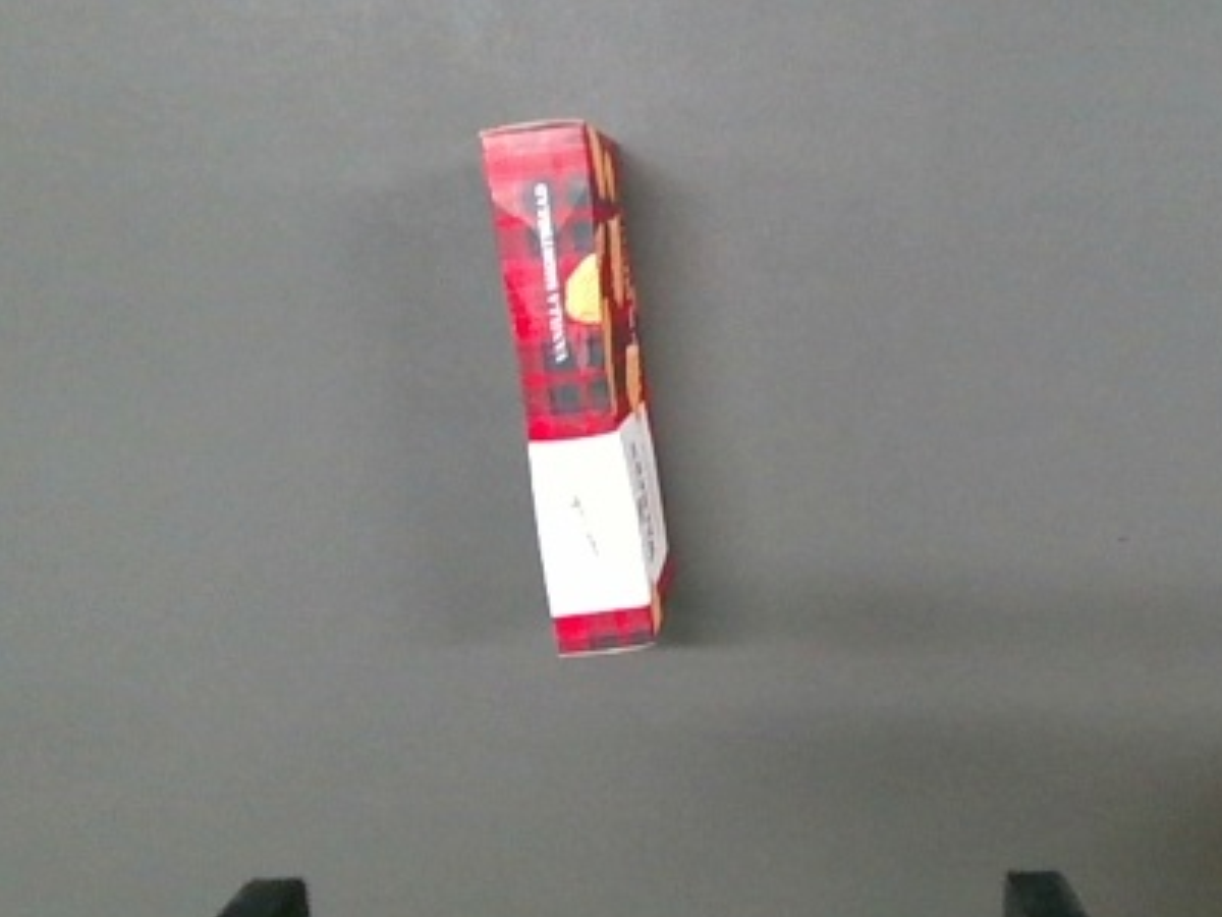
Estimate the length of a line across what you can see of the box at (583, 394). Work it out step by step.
True size ≈ 21.0 cm
Edge pixels: (543, 123), (622, 649)
Size in pixels = √((622 - 543)² + (649 - 123)²) = 532 px
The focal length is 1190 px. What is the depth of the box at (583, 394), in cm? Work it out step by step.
Distance from the camera = focal length · true size / size in pixels = 1190 · 21.0 / 532 = 47.0 cm
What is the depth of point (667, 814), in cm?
61.5
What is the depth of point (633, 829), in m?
0.617
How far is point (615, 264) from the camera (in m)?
0.517
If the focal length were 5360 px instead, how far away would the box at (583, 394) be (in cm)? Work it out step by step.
Distance from the camera = focal length · true size / size in pixels = 5360 · 21.0 / 532 = 211.6 cm
